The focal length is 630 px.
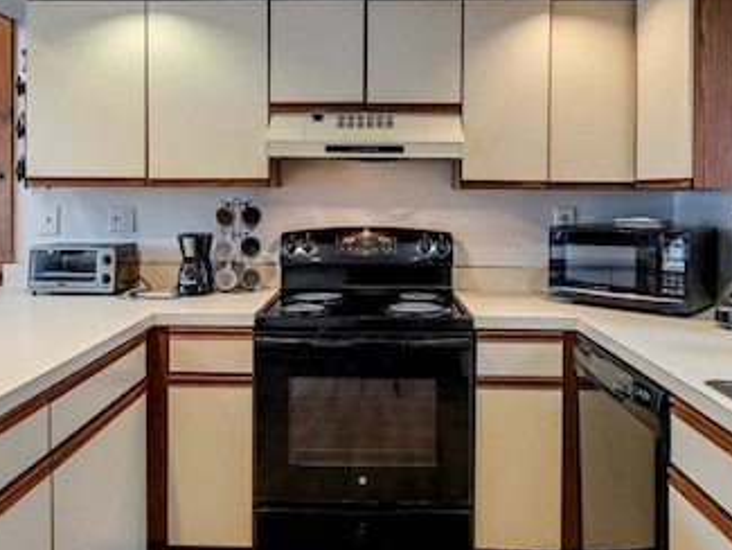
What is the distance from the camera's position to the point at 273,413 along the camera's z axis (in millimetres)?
2226

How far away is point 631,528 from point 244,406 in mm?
1258

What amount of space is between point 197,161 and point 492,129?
3.88 ft

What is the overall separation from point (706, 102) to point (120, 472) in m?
2.22

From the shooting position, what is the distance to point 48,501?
1579 millimetres

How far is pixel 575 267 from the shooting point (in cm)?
241

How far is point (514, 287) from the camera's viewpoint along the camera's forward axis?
279cm

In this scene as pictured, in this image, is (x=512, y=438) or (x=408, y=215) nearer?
(x=512, y=438)

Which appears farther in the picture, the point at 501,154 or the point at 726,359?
the point at 501,154

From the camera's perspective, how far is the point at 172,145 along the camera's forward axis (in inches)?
97.1

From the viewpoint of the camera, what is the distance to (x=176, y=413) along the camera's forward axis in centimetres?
226

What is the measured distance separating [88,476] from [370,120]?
1.52 meters

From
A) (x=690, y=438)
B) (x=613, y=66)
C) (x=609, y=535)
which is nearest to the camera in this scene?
(x=690, y=438)

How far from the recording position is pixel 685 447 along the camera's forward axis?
1520 millimetres

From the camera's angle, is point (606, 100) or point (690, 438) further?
point (606, 100)

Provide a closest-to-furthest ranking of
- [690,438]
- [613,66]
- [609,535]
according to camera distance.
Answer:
[690,438]
[609,535]
[613,66]

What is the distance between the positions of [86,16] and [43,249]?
96cm

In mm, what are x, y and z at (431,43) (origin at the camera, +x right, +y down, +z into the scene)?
(258, -918, 2390)

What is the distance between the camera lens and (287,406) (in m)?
2.23

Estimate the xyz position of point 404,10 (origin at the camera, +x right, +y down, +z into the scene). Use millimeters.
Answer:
(151, -1050, 2375)

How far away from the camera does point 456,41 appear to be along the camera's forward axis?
2390mm

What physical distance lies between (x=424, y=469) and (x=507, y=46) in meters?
1.61

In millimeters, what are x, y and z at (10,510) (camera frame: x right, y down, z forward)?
(-764, 496, 1404)
